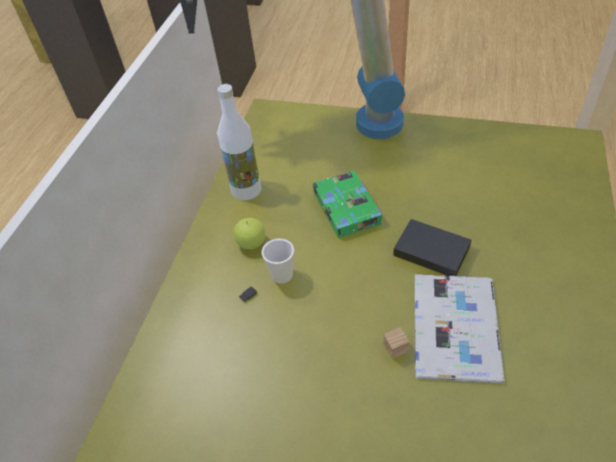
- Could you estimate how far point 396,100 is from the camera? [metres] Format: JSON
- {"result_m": 1.47}
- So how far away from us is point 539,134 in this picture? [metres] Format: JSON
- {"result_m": 1.52}
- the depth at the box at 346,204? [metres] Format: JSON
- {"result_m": 1.35}
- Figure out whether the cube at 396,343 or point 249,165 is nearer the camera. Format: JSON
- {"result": "cube at 396,343"}
